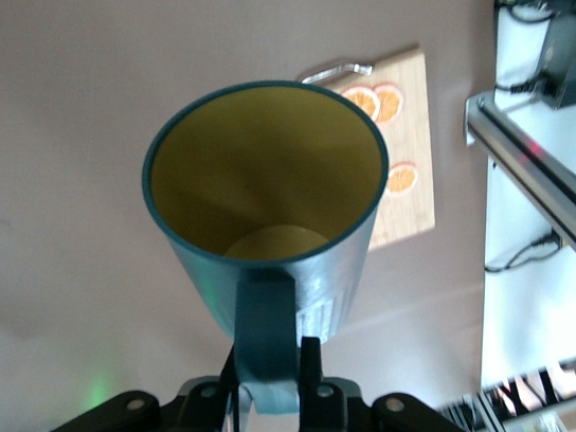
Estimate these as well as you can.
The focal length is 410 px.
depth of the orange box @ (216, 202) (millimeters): No orange box visible
